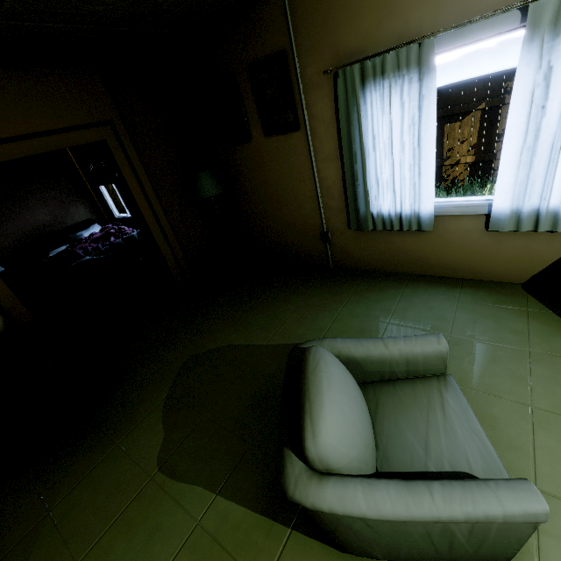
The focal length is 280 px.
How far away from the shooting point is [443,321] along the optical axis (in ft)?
8.18

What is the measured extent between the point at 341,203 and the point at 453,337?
1794mm

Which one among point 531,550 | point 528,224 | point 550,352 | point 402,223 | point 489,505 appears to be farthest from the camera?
point 402,223

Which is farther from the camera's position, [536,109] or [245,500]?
[536,109]

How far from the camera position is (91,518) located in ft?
5.87

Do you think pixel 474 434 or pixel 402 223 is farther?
pixel 402 223

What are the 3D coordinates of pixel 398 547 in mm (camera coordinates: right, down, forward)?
(478, 1083, 1138)

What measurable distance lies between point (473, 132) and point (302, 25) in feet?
17.3

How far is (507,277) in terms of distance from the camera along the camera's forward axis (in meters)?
2.70

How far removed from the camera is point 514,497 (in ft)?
2.92

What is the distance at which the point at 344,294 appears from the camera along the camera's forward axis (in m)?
3.19

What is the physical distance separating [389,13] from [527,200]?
1.82 meters

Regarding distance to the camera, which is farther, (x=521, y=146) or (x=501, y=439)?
(x=521, y=146)

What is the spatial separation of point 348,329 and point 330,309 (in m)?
0.37

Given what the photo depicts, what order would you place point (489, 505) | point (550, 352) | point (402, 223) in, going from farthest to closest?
point (402, 223) > point (550, 352) > point (489, 505)

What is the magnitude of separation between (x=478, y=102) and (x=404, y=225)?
4.90 m

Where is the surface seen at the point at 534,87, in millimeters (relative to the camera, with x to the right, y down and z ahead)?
(1735, -1322, 1918)

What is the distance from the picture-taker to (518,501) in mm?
880

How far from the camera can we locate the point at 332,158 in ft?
9.86

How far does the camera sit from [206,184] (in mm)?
3607

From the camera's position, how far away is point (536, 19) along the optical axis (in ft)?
5.79

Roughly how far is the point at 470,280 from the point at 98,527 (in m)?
3.60

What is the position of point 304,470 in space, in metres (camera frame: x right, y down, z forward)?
(0.09, 0.70, 1.04)
